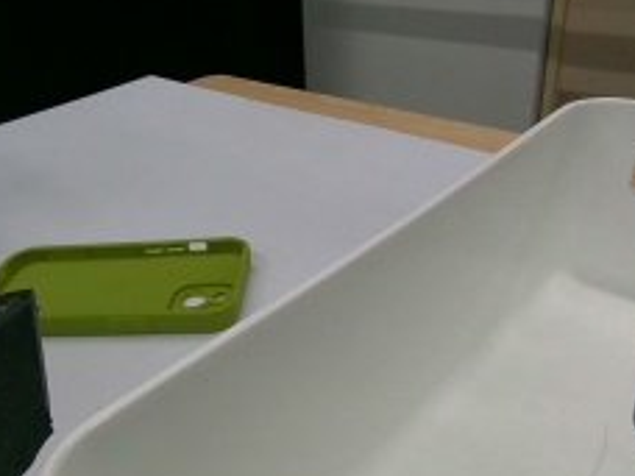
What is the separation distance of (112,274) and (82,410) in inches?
4.29

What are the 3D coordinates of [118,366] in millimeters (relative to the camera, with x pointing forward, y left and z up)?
(286, 97, -62)

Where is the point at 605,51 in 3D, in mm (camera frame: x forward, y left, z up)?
(1403, -640, 414)

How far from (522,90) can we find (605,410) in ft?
4.639

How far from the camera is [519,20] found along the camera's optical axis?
4.805ft

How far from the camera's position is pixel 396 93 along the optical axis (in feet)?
5.730

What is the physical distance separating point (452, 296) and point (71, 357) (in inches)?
7.41

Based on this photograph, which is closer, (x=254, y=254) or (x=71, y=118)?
(x=254, y=254)

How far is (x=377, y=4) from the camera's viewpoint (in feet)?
5.437

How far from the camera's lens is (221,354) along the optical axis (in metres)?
0.151

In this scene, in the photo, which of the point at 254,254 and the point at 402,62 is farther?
the point at 402,62

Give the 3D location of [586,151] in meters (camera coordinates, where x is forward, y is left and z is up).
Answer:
(0.284, -0.122, 0.039)

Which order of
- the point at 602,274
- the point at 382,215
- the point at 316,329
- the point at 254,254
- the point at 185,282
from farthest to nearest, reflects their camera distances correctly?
the point at 382,215 > the point at 254,254 > the point at 185,282 > the point at 602,274 > the point at 316,329

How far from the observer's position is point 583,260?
307mm

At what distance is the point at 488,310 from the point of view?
0.268m

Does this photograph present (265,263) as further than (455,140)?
No

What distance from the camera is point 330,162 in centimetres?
48.2

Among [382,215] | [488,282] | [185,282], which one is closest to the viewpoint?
[488,282]

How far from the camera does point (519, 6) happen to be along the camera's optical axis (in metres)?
1.450

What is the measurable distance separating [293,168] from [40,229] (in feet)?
0.631

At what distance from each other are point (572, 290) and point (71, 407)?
24.8 centimetres

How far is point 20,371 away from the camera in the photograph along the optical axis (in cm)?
7.9

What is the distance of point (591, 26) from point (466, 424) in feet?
4.572
